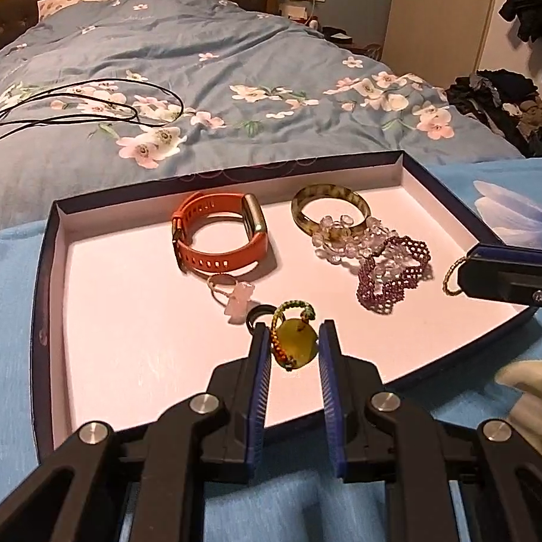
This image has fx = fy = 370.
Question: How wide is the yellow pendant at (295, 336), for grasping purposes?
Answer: 0.5 in

